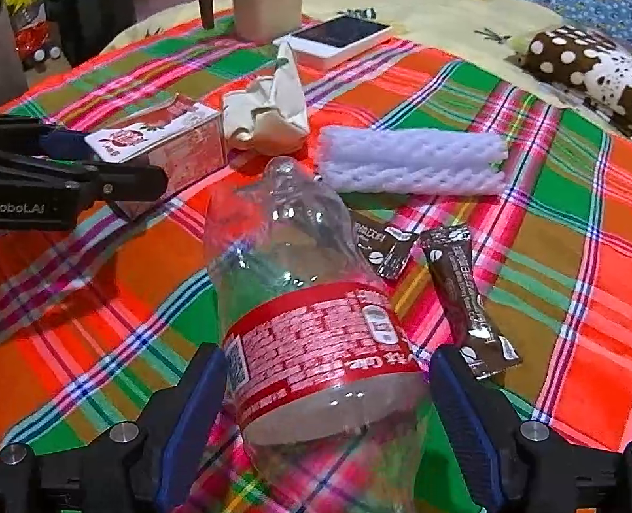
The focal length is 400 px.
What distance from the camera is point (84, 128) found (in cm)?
27.2

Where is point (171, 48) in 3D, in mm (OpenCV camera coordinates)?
(-154, -221, 369)

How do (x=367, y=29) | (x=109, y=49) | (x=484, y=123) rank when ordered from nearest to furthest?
(x=484, y=123), (x=367, y=29), (x=109, y=49)

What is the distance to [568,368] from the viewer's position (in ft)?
0.509

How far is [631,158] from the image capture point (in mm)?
269

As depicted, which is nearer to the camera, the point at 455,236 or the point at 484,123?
the point at 455,236

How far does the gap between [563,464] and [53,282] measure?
0.221 meters

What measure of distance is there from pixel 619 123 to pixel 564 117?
381 millimetres

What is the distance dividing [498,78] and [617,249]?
0.661 ft

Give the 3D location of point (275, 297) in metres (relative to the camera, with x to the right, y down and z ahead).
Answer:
(-0.012, 0.012, 0.114)

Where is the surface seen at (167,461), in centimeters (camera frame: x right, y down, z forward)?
(-3.0, 4.1, 6.9)

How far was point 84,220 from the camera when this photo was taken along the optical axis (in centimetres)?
20.8

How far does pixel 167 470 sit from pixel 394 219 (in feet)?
0.580

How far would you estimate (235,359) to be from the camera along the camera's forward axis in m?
0.112

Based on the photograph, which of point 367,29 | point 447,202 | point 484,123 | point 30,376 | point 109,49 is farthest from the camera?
point 109,49

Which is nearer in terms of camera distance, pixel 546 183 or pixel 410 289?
pixel 410 289

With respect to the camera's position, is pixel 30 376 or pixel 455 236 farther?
pixel 455 236

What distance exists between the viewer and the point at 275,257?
0.411 feet

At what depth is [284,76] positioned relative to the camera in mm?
235

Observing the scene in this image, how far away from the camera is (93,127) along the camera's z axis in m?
0.272

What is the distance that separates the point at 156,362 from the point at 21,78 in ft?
2.727

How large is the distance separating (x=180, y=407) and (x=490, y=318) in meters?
0.128

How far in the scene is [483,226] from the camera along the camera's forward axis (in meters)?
0.215
